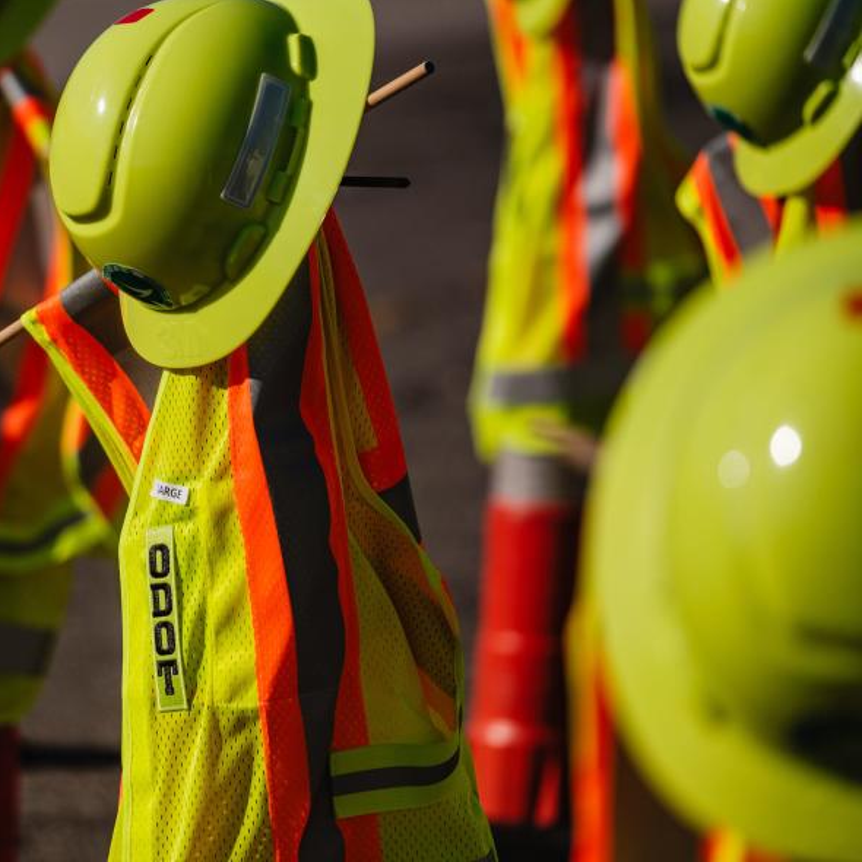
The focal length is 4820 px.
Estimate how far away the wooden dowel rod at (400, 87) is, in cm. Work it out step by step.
Endpoints: (365, 105), (434, 63)
Actual size ≈ 11.5 cm
Apparent size = √((434 − 365)² + (105 − 63)²) = 81 px
Depth = focal length × actual size / apparent size = 4820 × 11.5 / 81 = 684.3 cm
